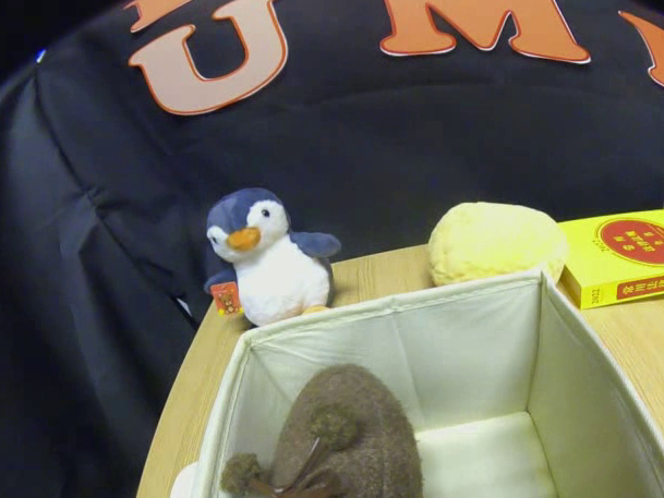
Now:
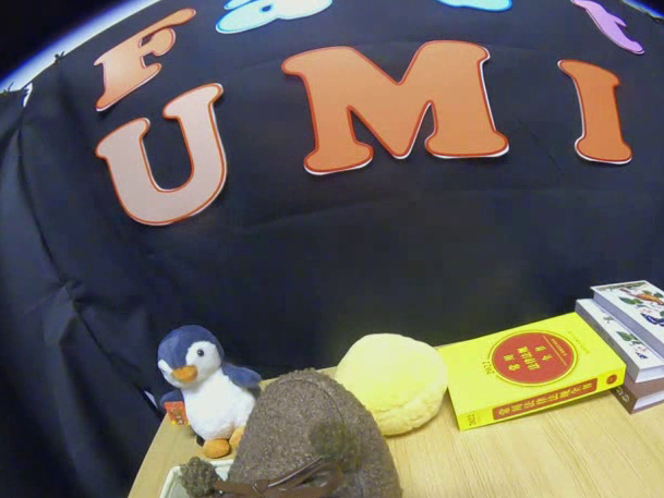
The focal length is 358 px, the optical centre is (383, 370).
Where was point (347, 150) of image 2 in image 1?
[427, 38]
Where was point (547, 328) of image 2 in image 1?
[650, 218]
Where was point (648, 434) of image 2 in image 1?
out of view
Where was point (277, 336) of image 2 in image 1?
[341, 223]
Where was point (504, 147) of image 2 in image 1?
[586, 58]
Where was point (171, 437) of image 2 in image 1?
[217, 333]
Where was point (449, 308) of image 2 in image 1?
[537, 197]
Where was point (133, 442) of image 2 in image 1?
[164, 361]
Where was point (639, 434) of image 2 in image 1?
out of view
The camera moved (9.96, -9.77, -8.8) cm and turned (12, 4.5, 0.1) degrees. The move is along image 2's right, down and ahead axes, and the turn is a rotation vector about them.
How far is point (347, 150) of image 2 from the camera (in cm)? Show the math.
In image 1: (427, 38)
Lens distortion: too large to triangulate
Estimated depth ≈ 50.6 cm
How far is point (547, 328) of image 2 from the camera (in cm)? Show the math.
In image 1: (650, 218)
Lens distortion: too large to triangulate
Estimated depth ≈ 57.1 cm
